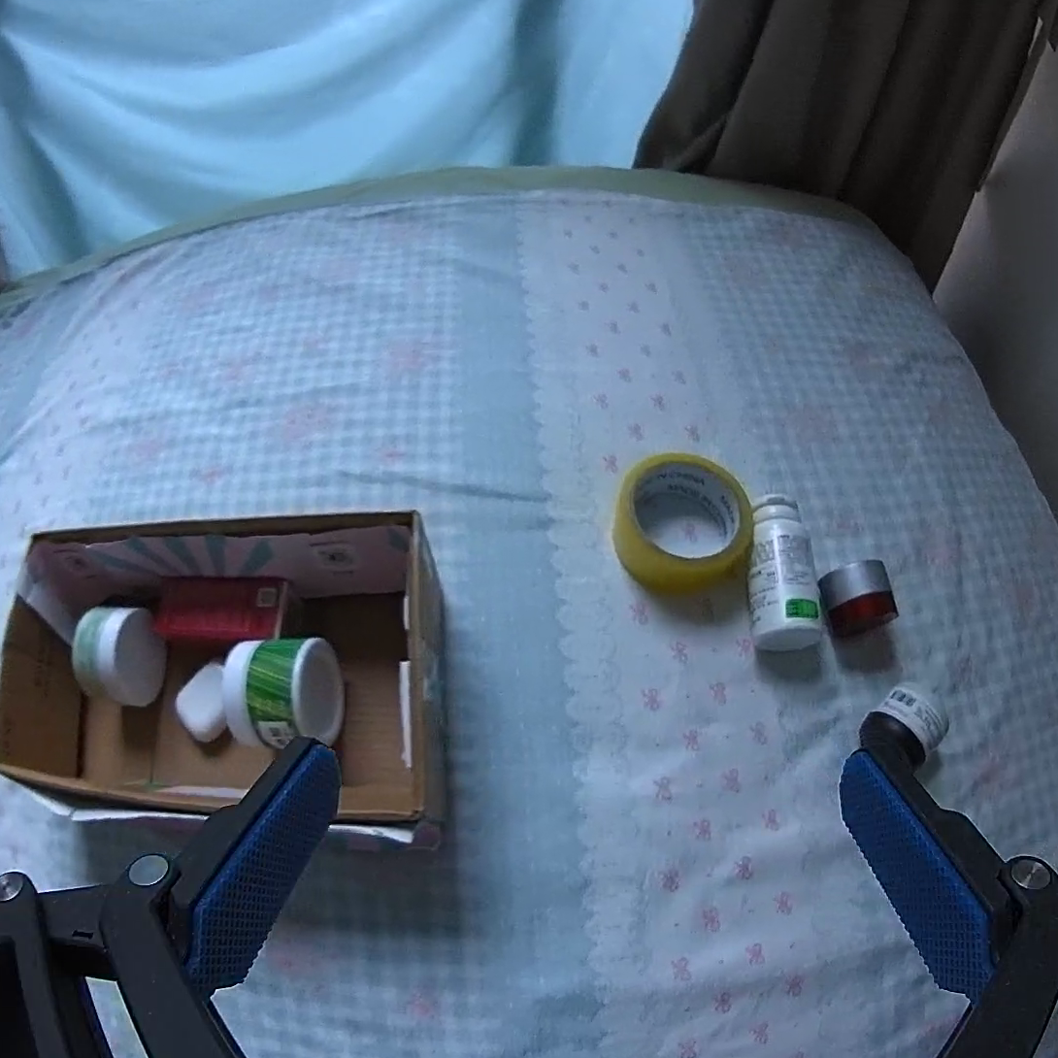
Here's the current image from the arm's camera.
Planning a pinch grasp on the yellow tape roll near column 680, row 513: how wide is it? Use a full sentence.
The true width of the yellow tape roll near column 680, row 513 is 9 centimeters.
Please determine how far apart the yellow tape roll near column 680, row 513 and the cardboard box near column 362, row 575 are. Use a full sentence.
The straight-line distance between the yellow tape roll near column 680, row 513 and the cardboard box near column 362, row 575 is 23 centimeters.
Let me know the depth of the cardboard box near column 362, row 575. Use a full sentence.
The distance from the camera to the cardboard box near column 362, row 575 is 36 centimeters.
For this image, determine the depth of the yellow tape roll near column 680, row 513. Use a full sentence.
The range from the camera to the yellow tape roll near column 680, row 513 is 44 centimeters.
